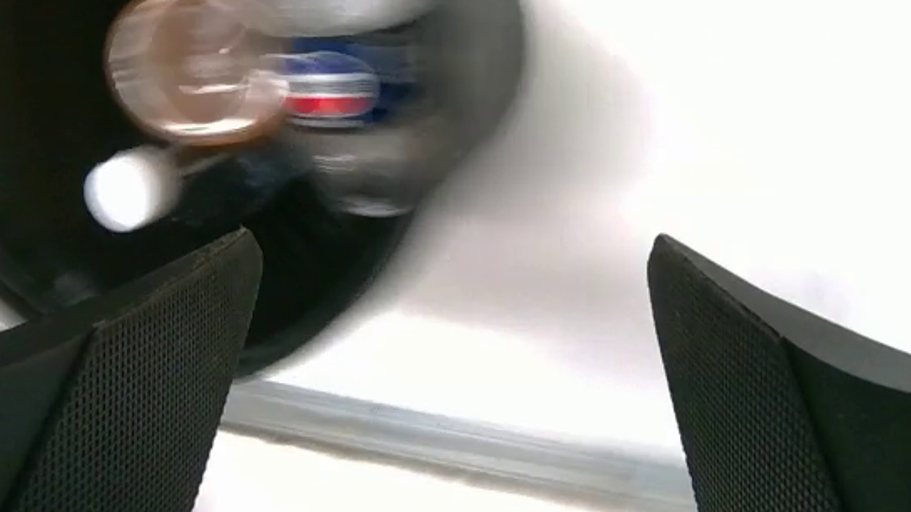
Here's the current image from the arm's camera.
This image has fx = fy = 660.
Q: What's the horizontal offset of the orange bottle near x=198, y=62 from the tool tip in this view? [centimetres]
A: Approximately 11.0 cm to the left.
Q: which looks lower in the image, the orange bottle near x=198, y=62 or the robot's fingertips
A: In the image, the robot's fingertips appear lower than the orange bottle near x=198, y=62.
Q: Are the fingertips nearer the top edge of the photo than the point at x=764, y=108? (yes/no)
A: No.
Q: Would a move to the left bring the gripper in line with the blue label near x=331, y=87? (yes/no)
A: Yes
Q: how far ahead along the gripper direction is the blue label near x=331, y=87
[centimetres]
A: Around 8.6 cm forward.
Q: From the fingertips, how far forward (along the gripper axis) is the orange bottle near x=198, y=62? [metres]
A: About 0.121 m, forward only.
